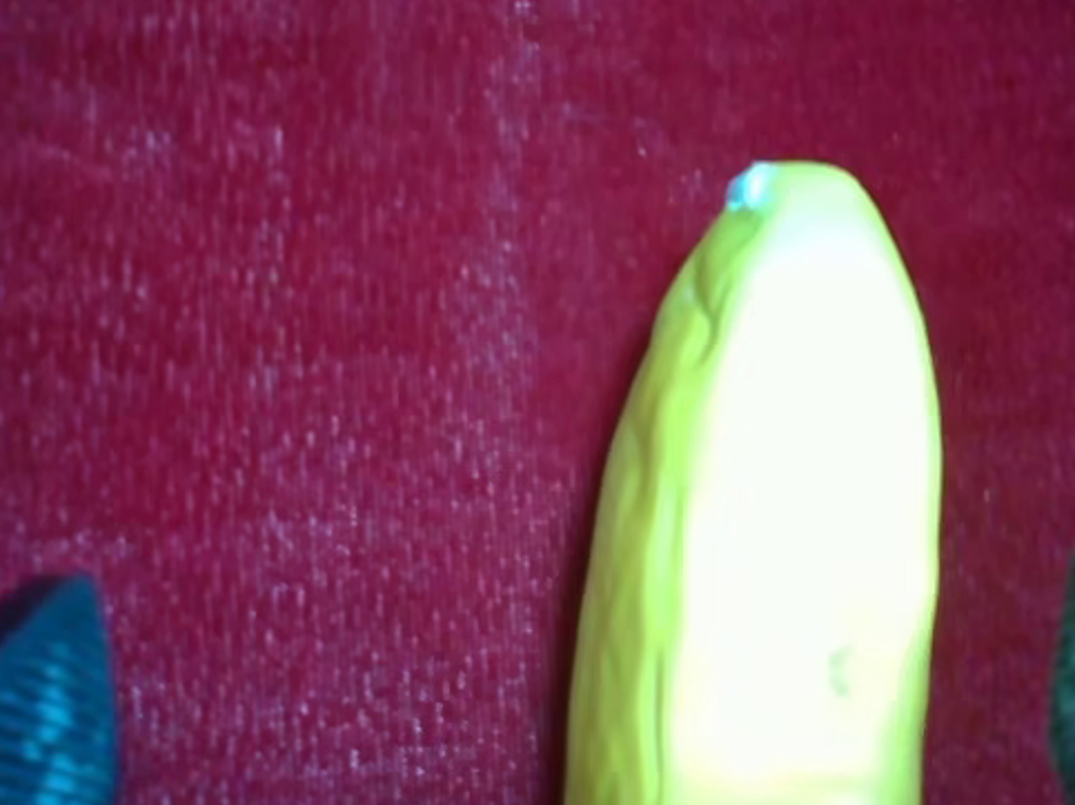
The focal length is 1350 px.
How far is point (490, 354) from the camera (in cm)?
16.2
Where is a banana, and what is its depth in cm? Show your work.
Location: (760, 599)
Edges: (603, 496), (938, 520)
Size in the image = sqrt((938 - 603)**2 + (520 - 496)**2) = 336 px
Actual size ~ 3.4 cm
Distance from the camera = focal length * actual size / size in the image = 1350 * 3.4 / 336 = 13.7 cm
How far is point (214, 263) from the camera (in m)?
0.157
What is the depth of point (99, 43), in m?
0.157
